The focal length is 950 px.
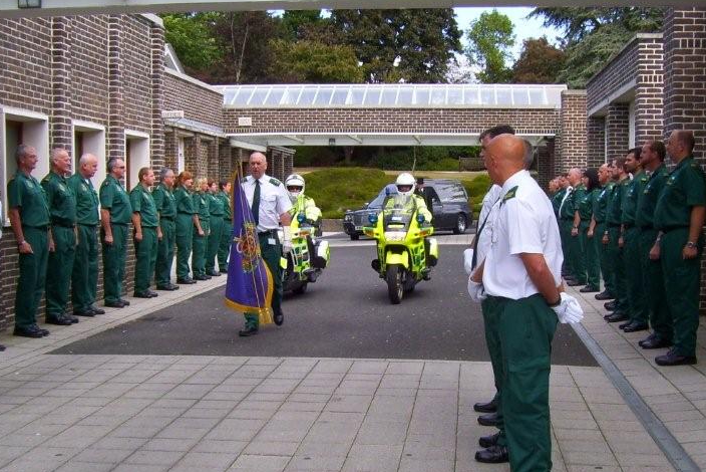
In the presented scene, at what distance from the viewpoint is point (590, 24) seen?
49.3 meters

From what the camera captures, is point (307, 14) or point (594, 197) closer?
point (594, 197)

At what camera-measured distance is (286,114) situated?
111 ft

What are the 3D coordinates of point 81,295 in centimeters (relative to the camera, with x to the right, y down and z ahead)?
(-351, 78, 1242)

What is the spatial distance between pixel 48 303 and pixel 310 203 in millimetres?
4534

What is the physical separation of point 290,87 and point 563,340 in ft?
86.4

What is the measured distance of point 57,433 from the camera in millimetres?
6596

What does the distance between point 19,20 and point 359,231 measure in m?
17.8

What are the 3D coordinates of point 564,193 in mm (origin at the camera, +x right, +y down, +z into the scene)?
(3641, -734, 16361)

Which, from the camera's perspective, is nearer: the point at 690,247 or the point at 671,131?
the point at 690,247

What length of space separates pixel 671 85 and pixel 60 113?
26.1ft

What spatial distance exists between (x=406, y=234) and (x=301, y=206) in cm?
179

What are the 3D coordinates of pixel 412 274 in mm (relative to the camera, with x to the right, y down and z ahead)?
(874, 566, 13901)

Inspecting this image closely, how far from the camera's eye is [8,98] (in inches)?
446

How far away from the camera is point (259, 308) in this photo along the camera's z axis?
10.6 m

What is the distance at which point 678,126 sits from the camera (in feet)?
38.8

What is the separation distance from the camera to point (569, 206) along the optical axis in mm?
15675

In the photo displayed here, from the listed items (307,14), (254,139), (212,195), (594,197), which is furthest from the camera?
(307,14)

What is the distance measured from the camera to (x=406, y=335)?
10732 millimetres

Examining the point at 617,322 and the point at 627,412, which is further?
the point at 617,322

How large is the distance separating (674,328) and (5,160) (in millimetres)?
7734

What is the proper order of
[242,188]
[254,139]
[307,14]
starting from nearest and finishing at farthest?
[242,188]
[254,139]
[307,14]

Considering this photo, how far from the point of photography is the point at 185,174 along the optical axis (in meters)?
16.7
